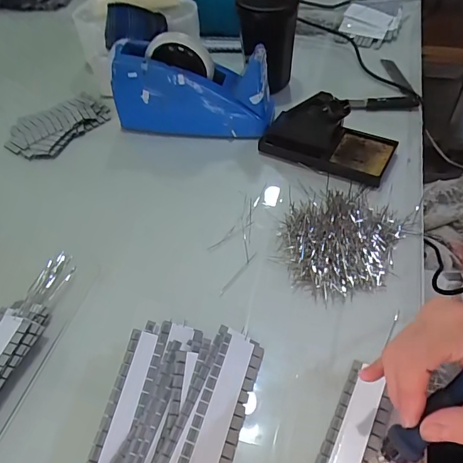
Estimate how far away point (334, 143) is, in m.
0.482
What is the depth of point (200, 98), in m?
0.526
